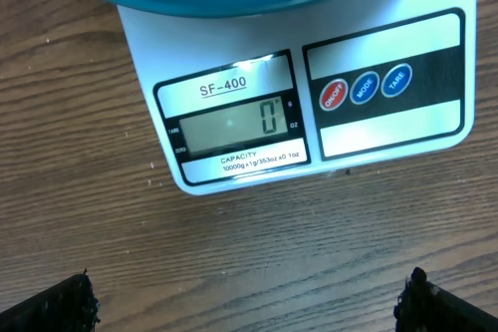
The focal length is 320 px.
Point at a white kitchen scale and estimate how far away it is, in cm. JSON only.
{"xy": [323, 86], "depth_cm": 15.1}
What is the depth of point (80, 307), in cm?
8.8
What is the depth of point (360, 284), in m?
0.20
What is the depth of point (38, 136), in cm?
19.3
